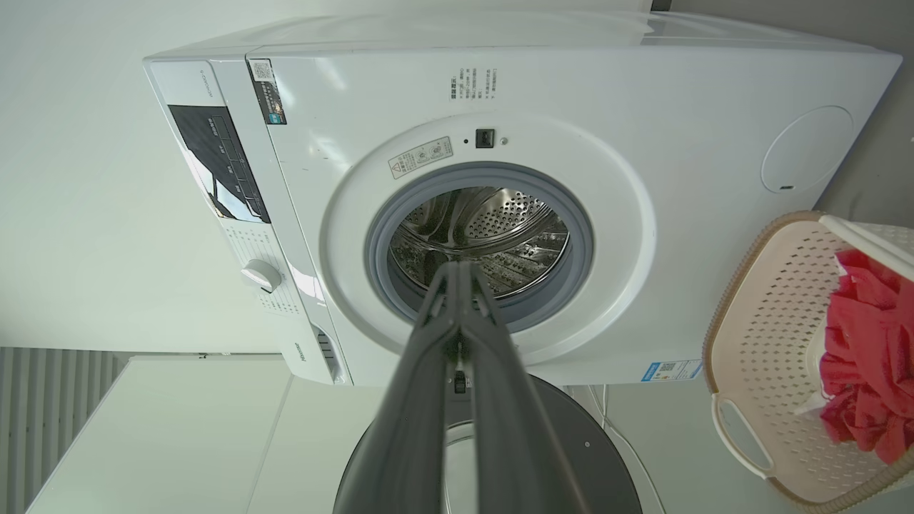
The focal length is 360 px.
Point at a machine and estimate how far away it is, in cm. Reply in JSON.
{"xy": [575, 148], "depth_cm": 42.3}
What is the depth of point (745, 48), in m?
0.344
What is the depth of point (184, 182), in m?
1.175
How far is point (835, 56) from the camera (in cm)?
34.6
